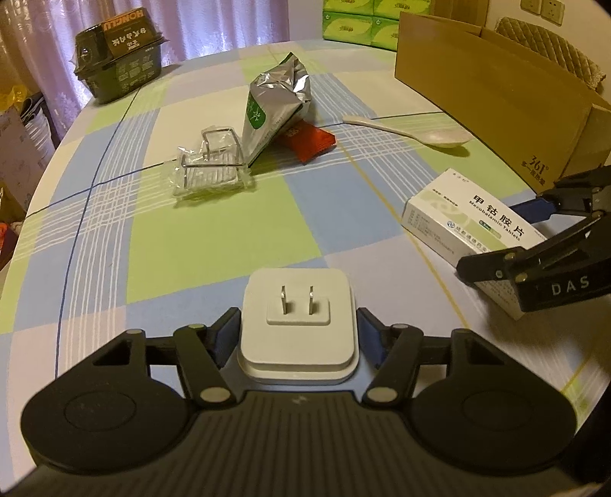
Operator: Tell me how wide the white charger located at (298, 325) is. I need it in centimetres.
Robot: 5.6 cm
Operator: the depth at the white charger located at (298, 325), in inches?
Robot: 5.2 in
